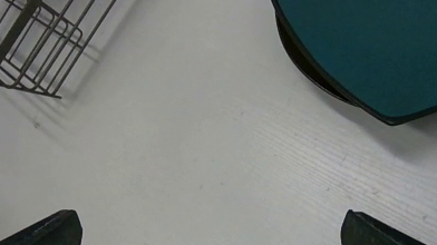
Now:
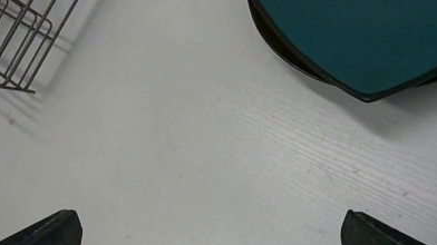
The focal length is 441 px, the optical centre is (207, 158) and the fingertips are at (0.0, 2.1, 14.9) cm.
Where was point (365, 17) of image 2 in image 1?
[391, 42]
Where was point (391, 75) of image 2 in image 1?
[416, 100]
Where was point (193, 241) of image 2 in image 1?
out of view
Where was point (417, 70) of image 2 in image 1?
out of view
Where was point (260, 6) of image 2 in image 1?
[288, 25]
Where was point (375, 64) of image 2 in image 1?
[400, 88]
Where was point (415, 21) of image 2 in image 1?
out of view
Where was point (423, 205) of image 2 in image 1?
out of view
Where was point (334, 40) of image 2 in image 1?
[361, 63]
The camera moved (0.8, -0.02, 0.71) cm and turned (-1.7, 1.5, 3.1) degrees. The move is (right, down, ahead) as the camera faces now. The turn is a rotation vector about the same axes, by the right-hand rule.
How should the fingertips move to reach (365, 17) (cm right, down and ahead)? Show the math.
In image 1: (391, 42)
Lens distortion: small
With the camera's turn undone = (391, 42) rotated by (1.7, -1.5, -3.1) degrees = (372, 20)
Disparity in x = 372 - 365 = 7 px, too small to triangulate
Depth: about 29.5 cm
Right of the camera: about 10.6 cm
Down from the camera: about -9.6 cm
Offset = (right, down, depth) - fingertips = (10.6, -9.6, 29.5) - (0.0, 2.1, 14.9) = (10.6, -11.7, 14.6) cm
Between the fingers? no
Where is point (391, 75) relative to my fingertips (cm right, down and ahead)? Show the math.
In image 1: (416, 100)
Lens distortion: small
With the camera's turn undone = (416, 100) rotated by (1.7, -1.5, -3.1) degrees = (399, 77)
Disparity in x = 399 - 391 = 8 px, too small to triangulate
Depth: about 27.0 cm
Right of the camera = (x - centre x) * depth / focal length = (391 - 207) * 27.0 / 441 = 11.3 cm
Down from the camera = (y - centre y) * depth / focal length = (75 - 158) * 27.0 / 441 = -5.1 cm
Offset = (right, down, depth) - fingertips = (11.3, -5.1, 27.0) - (0.0, 2.1, 14.9) = (11.3, -7.2, 12.1) cm
Between the fingers? no
